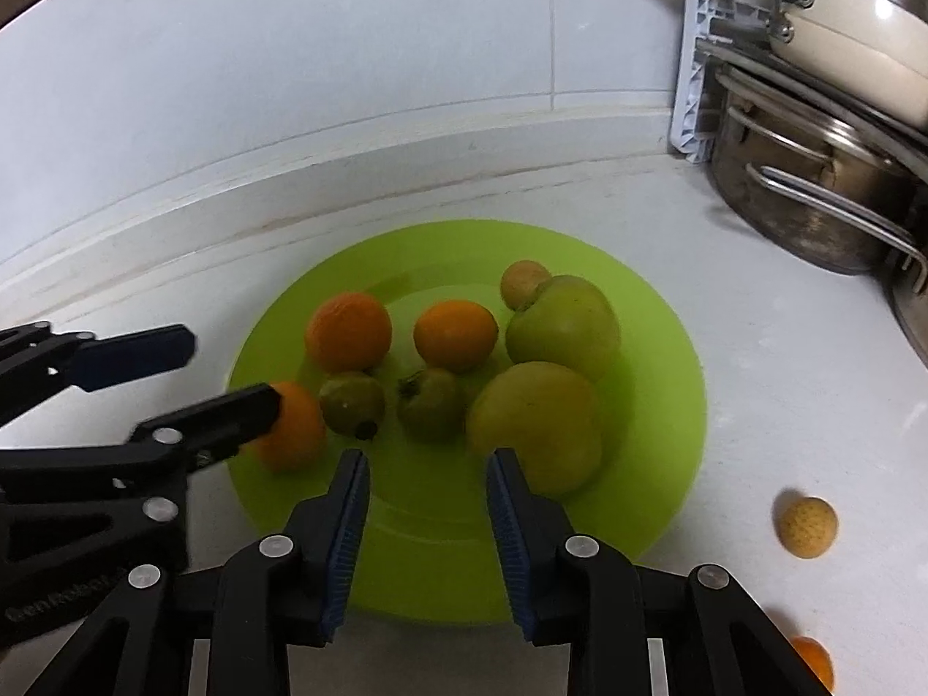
Verify: width of the small green fruit at (349, 396) > 0.05 metres? -> No
Measure the straight-line distance from the lime-green plate at (427, 551) to the small brownish-yellow fruit at (521, 281). [meters] Number only. -> 0.137
please estimate depth for the lime-green plate
[meters] Number only. -> 0.151
What's nearer the camera in this picture, the small brownish-yellow fruit at (521, 281) or the small green fruit at (349, 396)? -> small green fruit
